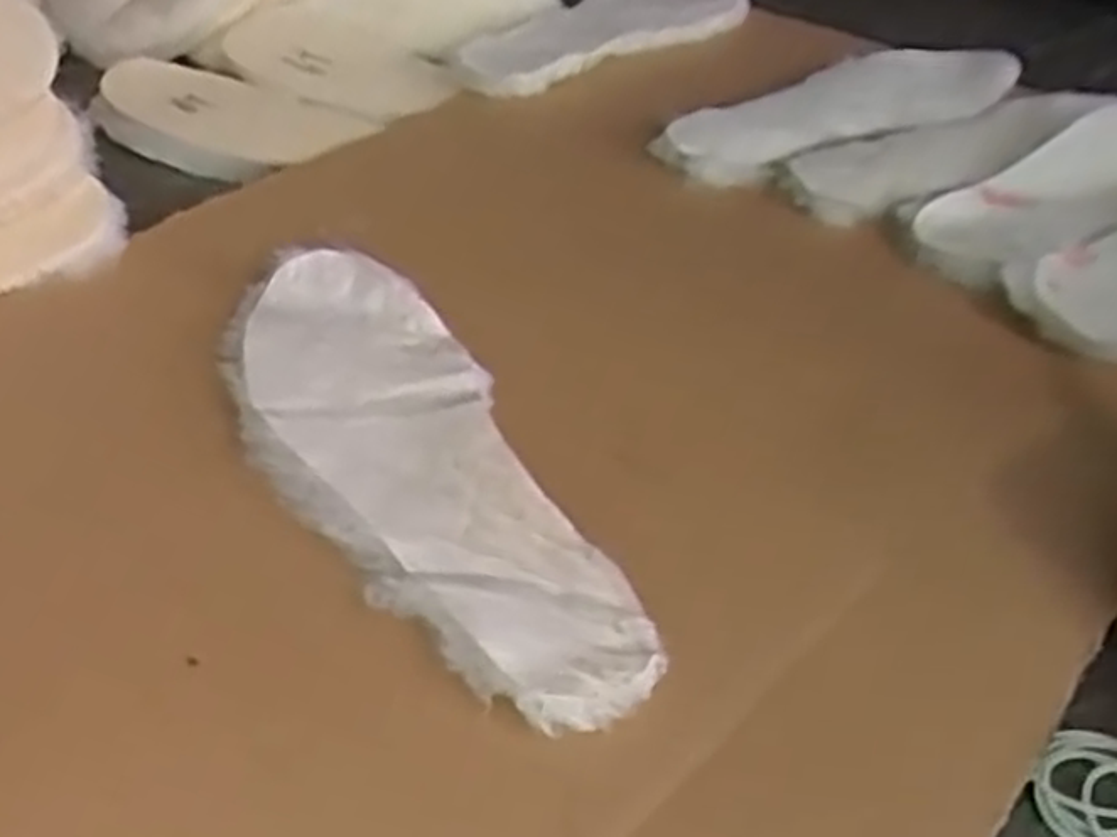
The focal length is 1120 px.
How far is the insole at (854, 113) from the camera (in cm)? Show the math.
Edge pixels: (665, 162), (1012, 55)
Real size ≈ 24.5 cm
Apparent size = √((1012 - 665)² + (162 - 55)²) = 363 px
Distance = focal length · real size / apparent size = 1120 · 24.5 / 363 = 75.6 cm
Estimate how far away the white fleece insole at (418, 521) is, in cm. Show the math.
Edge pixels: (259, 282), (620, 717)
Real size ≈ 23.4 cm
Apparent size = √((620 - 259)² + (717 - 282)²) = 565 px
Distance = focal length · real size / apparent size = 1120 · 23.4 / 565 = 46.4 cm
